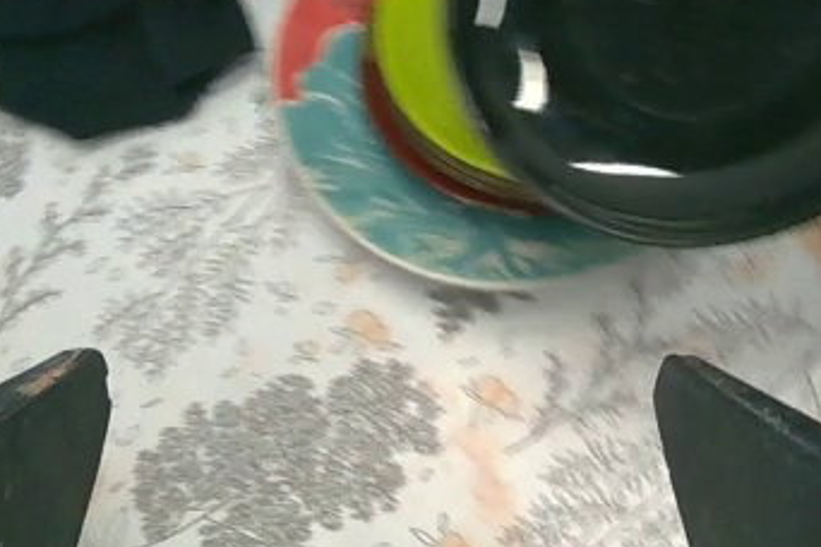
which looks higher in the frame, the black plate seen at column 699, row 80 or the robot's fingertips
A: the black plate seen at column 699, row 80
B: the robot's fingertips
A
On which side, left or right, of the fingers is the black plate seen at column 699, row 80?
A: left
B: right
B
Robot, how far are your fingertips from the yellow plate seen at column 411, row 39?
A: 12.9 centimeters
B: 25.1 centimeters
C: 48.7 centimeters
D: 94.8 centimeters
B
